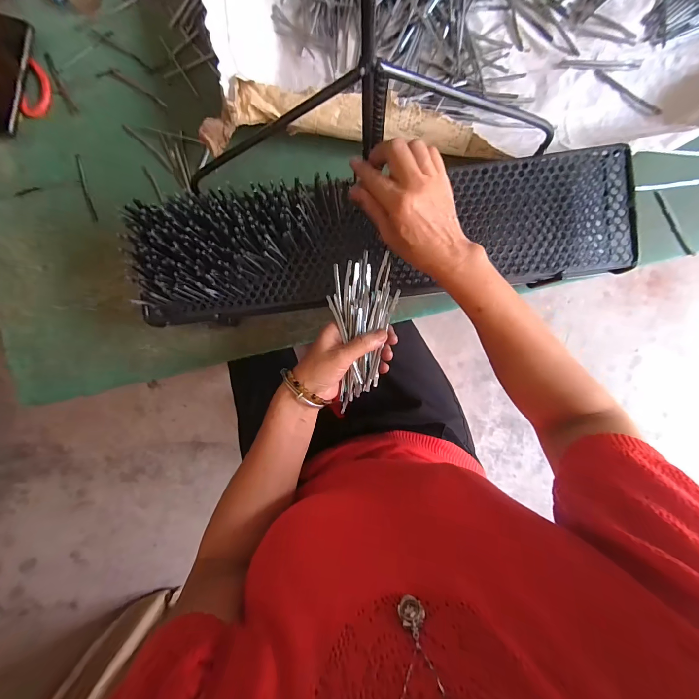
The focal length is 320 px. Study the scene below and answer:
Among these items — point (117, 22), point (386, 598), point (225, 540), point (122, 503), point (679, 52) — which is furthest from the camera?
point (122, 503)

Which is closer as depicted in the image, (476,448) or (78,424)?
(476,448)

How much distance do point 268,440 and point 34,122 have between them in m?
0.61

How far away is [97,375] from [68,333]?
0.09 meters

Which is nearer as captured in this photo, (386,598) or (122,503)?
(386,598)

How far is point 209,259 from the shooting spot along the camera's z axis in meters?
0.35

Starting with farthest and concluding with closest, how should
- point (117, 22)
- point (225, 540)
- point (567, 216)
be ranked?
1. point (117, 22)
2. point (567, 216)
3. point (225, 540)

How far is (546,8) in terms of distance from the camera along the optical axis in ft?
1.46

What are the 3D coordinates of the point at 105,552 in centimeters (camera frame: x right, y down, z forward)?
(-93.2, 77.4, 120.7)

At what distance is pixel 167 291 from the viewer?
36.2 centimetres

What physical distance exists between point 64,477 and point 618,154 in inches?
66.95

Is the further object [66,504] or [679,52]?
[66,504]

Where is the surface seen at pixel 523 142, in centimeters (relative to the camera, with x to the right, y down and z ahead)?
(24.3, -29.0, 44.2)

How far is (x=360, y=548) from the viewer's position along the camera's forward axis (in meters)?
0.25

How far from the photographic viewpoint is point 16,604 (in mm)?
1268

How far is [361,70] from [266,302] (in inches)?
9.77

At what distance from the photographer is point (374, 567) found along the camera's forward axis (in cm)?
23.9

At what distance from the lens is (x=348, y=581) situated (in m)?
0.23

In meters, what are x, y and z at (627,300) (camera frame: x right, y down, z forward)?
(0.950, -0.167, 1.080)

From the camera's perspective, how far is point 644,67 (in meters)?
0.43

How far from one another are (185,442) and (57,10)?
3.570 feet

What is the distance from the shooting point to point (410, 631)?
0.20 meters

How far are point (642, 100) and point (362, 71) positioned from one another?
45.8 centimetres
